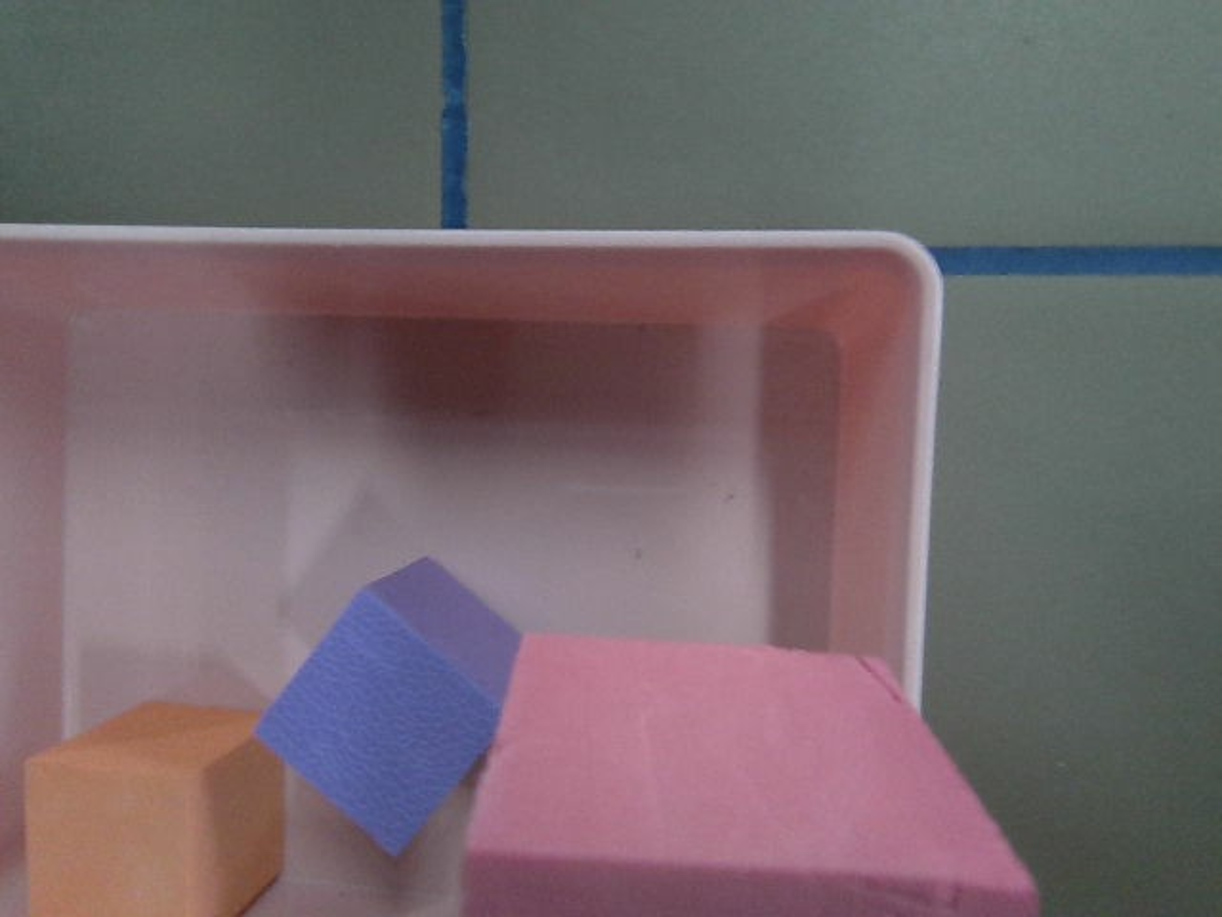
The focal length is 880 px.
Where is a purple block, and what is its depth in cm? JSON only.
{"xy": [388, 715], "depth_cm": 27.3}
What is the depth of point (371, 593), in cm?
27.4
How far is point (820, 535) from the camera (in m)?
0.313
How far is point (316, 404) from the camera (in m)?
0.336
